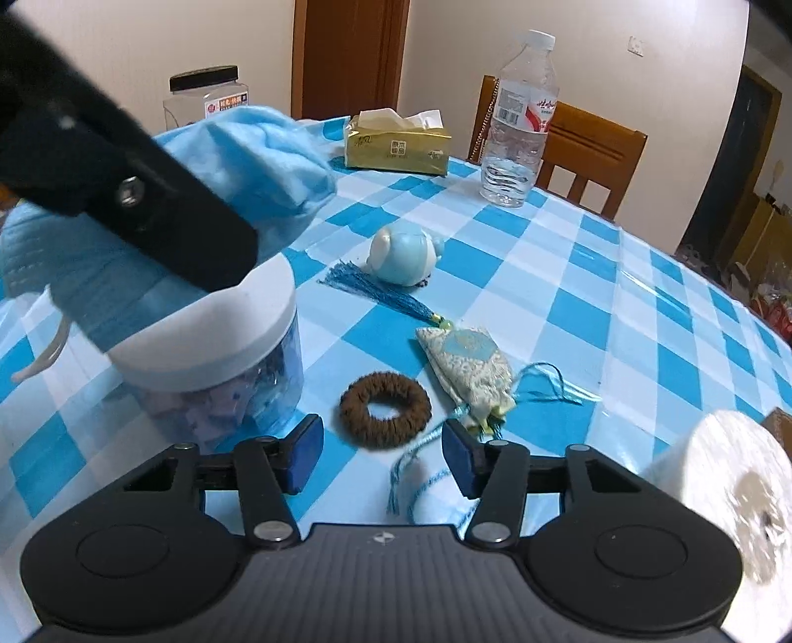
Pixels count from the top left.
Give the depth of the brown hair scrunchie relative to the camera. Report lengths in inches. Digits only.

7.9

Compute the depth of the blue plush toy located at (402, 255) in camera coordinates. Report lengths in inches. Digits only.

9.8

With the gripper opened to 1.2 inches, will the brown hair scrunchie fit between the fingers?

No.

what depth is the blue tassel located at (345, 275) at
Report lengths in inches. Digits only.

11.0

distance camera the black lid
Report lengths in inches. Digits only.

13.0

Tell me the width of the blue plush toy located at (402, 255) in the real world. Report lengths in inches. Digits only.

1.9

